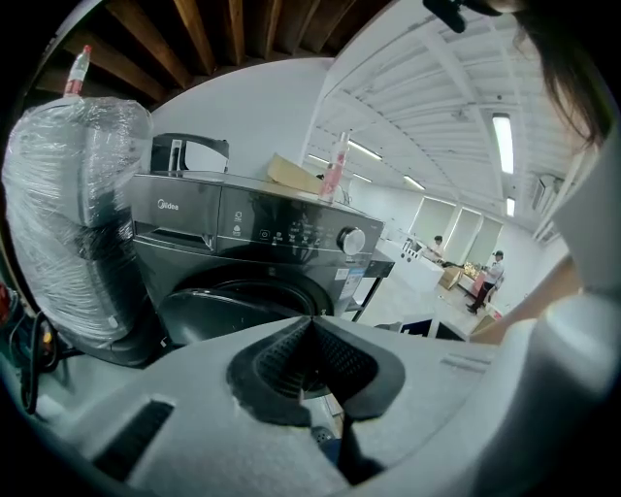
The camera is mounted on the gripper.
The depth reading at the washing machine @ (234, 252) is ten inches.
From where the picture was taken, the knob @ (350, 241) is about thirteen inches away.
